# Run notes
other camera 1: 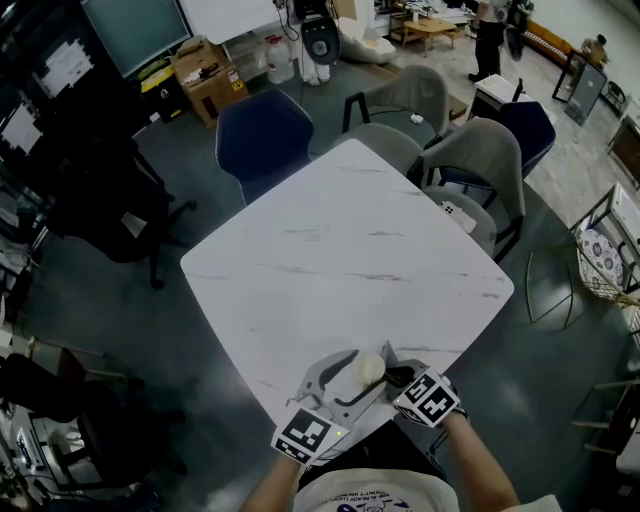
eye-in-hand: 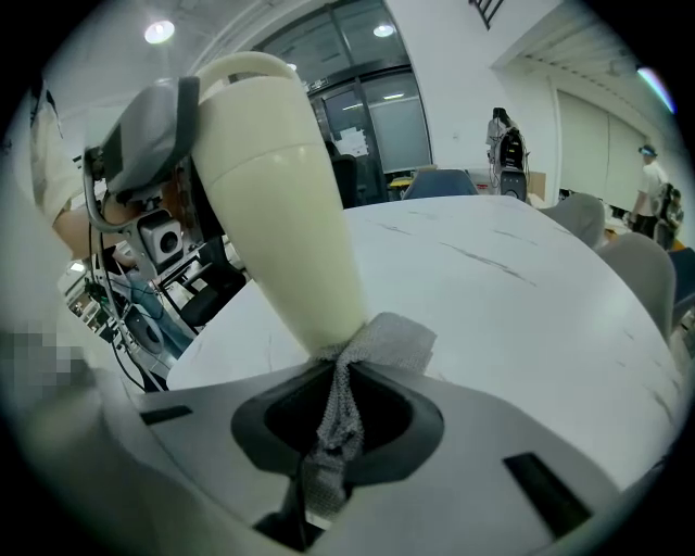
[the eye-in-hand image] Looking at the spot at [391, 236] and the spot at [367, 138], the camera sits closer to the spot at [391, 236].
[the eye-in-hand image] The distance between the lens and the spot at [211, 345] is 0.19 metres.
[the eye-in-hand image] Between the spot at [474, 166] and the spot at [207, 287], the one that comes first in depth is the spot at [207, 287].
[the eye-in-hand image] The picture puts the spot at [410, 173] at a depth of 2.46 metres.
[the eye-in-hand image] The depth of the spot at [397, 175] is 2.59 metres.
